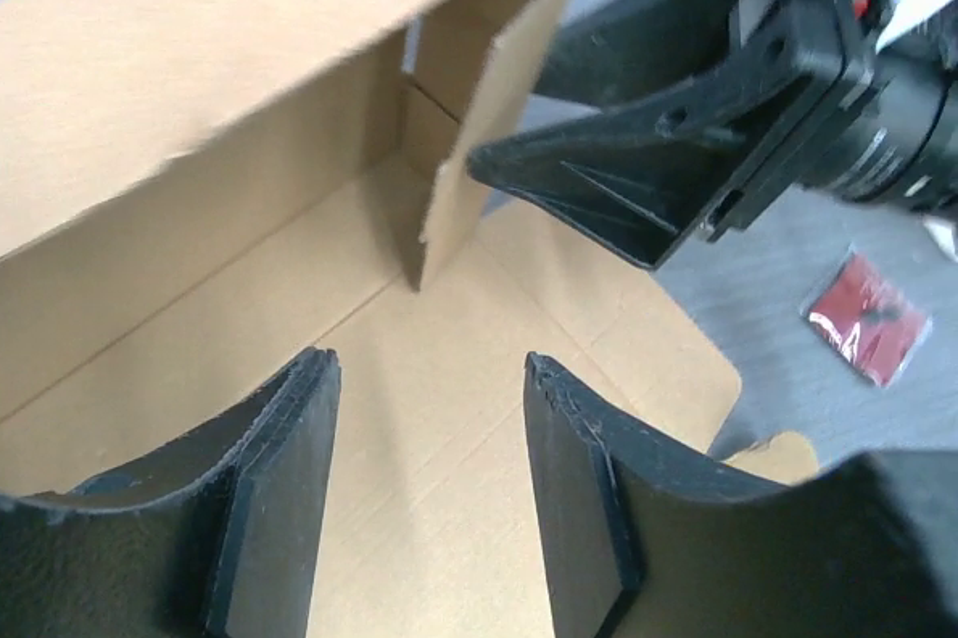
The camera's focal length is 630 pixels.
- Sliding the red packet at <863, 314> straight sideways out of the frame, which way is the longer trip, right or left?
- Left
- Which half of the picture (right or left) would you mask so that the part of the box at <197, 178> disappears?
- Left
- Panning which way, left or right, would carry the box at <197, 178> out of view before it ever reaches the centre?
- Right
